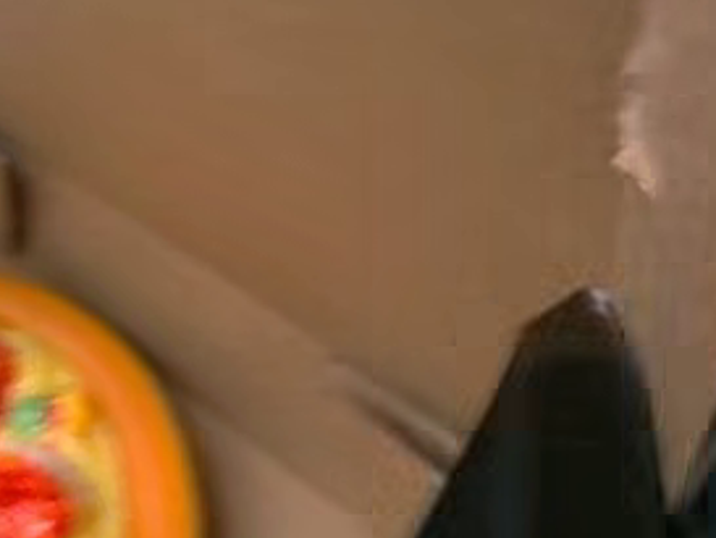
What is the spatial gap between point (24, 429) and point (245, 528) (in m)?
0.052

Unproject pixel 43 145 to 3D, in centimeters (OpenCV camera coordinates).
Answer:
(-6.6, -2.7, 23.5)

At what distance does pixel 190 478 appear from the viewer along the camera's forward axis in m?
0.238

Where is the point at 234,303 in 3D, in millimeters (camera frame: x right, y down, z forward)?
(-24, 7, 219)

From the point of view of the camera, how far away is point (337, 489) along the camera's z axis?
24.0 centimetres

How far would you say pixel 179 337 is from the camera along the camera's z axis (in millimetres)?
249

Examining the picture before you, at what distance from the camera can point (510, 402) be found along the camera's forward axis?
0.074m

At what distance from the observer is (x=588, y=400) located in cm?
7.2

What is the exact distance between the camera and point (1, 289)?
26.2cm

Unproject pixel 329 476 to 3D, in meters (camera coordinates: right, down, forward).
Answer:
(-0.006, 0.046, 0.237)

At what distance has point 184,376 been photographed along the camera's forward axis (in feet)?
0.855

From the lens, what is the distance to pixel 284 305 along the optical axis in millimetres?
201

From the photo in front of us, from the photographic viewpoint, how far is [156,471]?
235 mm
